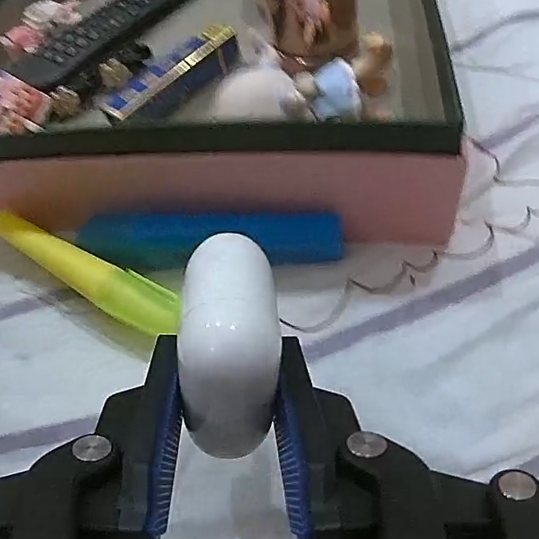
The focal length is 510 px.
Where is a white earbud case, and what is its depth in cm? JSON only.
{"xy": [228, 333], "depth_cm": 9.1}
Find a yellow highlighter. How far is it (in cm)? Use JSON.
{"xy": [91, 271], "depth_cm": 18.1}
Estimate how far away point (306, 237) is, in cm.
17.5
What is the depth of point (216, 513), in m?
0.140
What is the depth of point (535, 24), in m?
0.239
